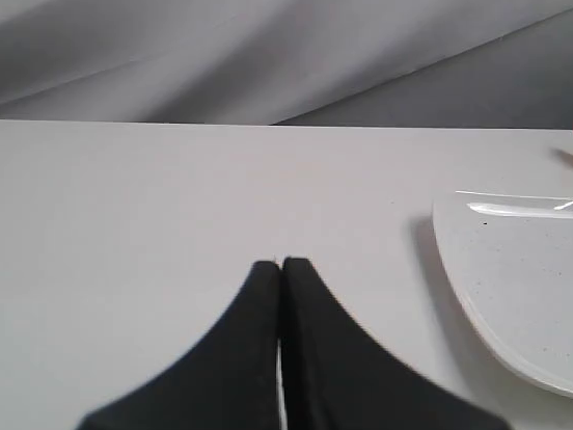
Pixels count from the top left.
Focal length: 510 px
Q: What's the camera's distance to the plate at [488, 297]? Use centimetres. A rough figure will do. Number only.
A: 37
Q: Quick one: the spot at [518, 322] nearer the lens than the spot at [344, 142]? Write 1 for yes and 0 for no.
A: 1
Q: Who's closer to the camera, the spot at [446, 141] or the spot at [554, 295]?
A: spot at [554, 295]
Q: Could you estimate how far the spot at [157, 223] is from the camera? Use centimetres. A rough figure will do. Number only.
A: 45
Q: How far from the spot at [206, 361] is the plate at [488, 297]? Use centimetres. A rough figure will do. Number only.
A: 34
